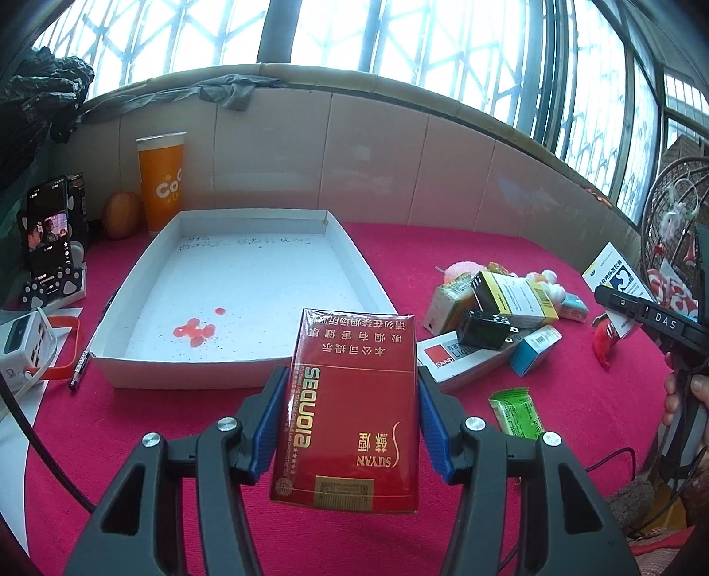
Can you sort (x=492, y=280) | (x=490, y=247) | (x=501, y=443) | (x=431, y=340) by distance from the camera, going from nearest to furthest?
(x=501, y=443)
(x=431, y=340)
(x=492, y=280)
(x=490, y=247)

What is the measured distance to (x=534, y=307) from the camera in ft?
0.82

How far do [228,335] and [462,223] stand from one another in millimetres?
584

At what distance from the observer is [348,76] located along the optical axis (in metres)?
0.38

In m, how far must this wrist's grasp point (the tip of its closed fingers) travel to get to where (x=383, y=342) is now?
0.03

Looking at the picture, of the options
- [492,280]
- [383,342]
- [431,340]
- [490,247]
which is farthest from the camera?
[490,247]

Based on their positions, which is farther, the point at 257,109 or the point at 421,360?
the point at 257,109

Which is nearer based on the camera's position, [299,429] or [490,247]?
[299,429]

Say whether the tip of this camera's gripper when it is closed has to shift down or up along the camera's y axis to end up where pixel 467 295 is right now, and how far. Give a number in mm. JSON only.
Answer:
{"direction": "up", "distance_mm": 40}

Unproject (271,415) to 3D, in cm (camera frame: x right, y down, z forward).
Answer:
(-2.7, 3.9, 8.4)

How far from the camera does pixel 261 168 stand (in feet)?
1.39

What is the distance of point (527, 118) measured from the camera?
656 mm

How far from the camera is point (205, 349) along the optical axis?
0.683ft

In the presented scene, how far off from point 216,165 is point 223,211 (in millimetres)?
100

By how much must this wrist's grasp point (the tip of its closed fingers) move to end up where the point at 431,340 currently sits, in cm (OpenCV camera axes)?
(6.9, 0.0, 9.6)

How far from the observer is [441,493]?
139 mm

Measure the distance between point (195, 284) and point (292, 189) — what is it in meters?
0.27

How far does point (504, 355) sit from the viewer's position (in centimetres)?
23.5

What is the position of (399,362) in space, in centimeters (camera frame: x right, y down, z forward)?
(1.9, 2.5, 10.8)

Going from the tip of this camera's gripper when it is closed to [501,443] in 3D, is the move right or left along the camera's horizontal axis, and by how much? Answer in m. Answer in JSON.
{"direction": "right", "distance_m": 0.045}

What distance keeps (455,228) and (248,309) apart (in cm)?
53.1

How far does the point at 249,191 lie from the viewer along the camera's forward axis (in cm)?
43.9

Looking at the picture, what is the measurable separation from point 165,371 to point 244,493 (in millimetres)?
95

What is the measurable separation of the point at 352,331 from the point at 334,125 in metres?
0.44

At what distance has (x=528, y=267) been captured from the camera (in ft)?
1.64

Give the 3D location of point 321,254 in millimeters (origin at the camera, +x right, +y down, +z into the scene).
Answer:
(-42, -66, 385)

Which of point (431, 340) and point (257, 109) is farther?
point (257, 109)
